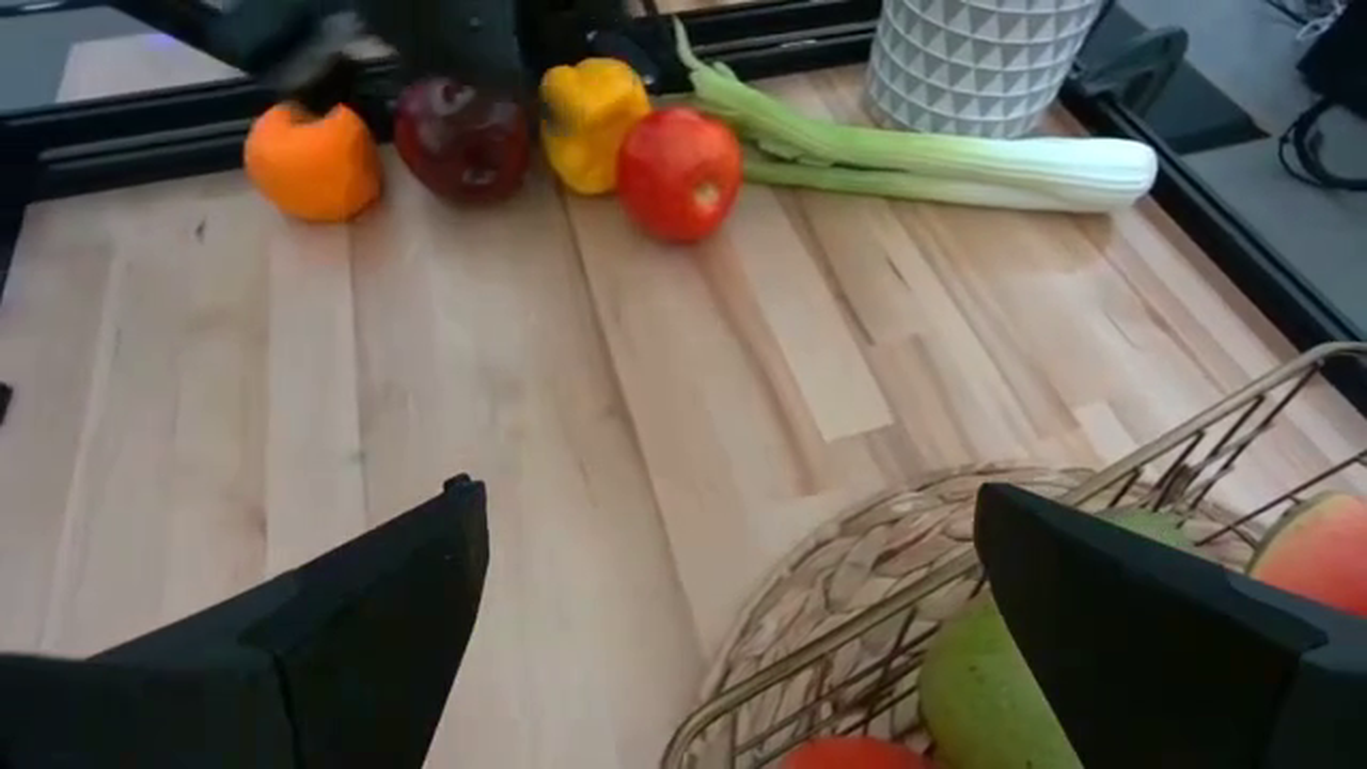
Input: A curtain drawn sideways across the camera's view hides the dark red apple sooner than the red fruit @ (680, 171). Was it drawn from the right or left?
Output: Left
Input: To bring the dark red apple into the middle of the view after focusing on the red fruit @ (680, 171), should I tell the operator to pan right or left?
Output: Left
